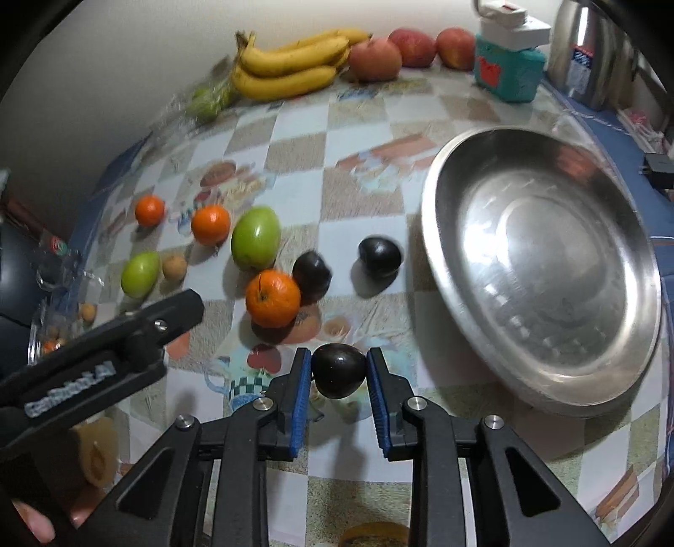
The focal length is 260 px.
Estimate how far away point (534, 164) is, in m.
0.163
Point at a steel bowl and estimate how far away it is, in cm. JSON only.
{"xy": [541, 257], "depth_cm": 14.5}
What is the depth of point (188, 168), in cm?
28.1
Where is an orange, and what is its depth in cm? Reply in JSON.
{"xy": [272, 293], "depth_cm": 15.2}
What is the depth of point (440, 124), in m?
0.207
